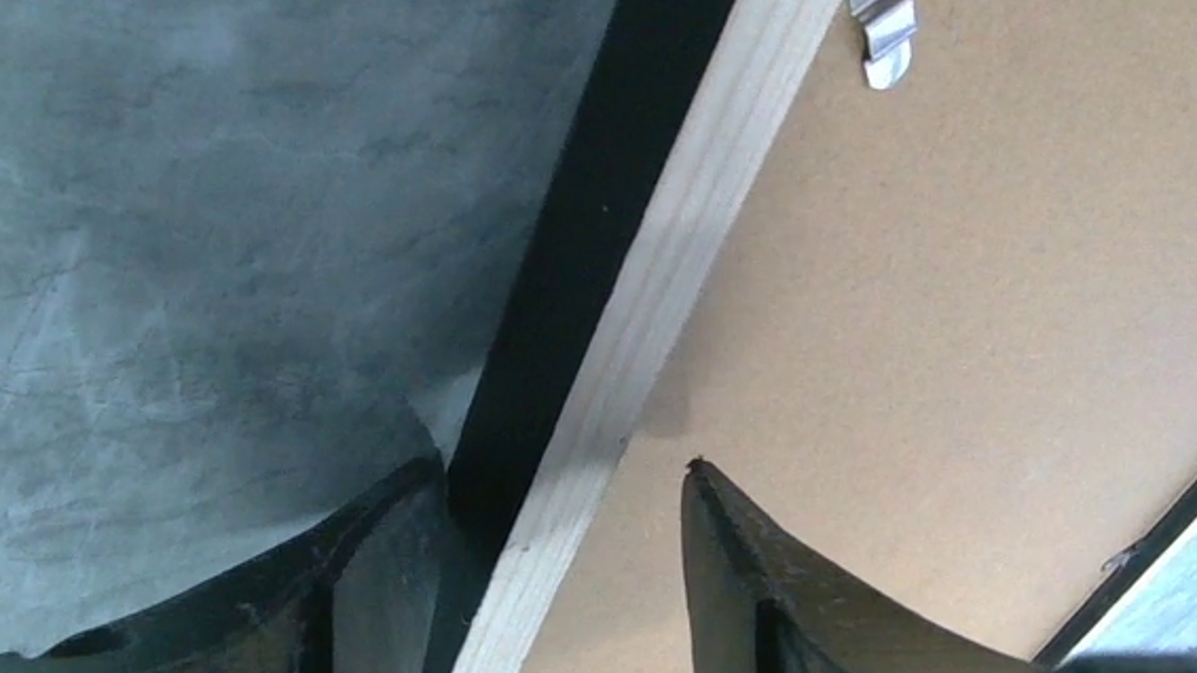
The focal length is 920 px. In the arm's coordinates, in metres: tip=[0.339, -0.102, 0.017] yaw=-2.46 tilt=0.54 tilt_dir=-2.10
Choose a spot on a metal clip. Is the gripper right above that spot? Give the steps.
Metal clip: pixel (882, 9)
Where the gripper would land: (554, 472)
Gap right in the picture ≈ 0.053 m
Gap up in the picture ≈ 0.067 m
Picture right, in the arm's axes = (cos(yaw), sin(yaw)) = (cos(-2.46), sin(-2.46)) = (-0.777, -0.630)
Picture up, in the arm's axes = (-sin(yaw), cos(yaw)) = (0.630, -0.777)
Move = gap right × picture right + gap up × picture up = 0.053 × (-0.777, -0.630) + 0.067 × (0.630, -0.777) = (0.001, -0.085) m
Target = tip + move = (0.339, -0.102) + (0.001, -0.085) = (0.340, -0.187) m
Length of the move = √(0.001² + (-0.085)²) = 0.085 m
Lined up (within 0.02 m)? 0.085 ≥ 0.02, so no
